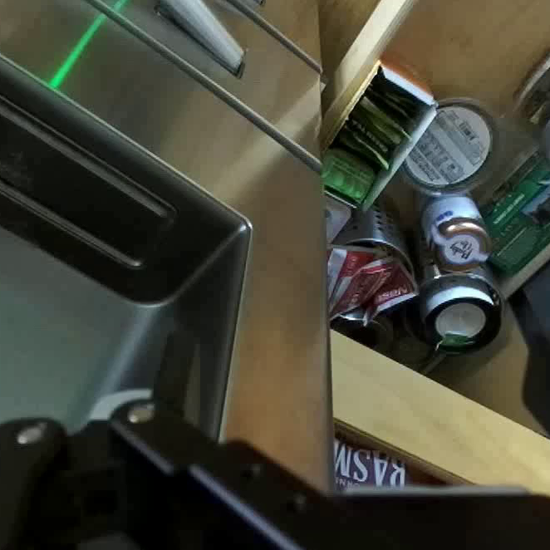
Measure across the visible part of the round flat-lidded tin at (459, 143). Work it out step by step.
Real span: about 10.9 cm
Opposite edges: (428, 194), (481, 108)
Span in the image = sqrt((481 - 428)^2 + (194 - 108)^2) = 101 px
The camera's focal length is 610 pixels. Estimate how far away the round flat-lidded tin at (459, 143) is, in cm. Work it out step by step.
Distance = focal length * real span / span in the image = 610 * 10.9 / 101 = 65.8 cm
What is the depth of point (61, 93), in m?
0.29
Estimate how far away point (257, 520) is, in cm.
8.2
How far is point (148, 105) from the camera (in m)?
0.34
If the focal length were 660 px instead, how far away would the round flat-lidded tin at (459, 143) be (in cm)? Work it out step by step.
Distance = focal length * real span / span in the image = 660 * 10.9 / 101 = 71.2 cm
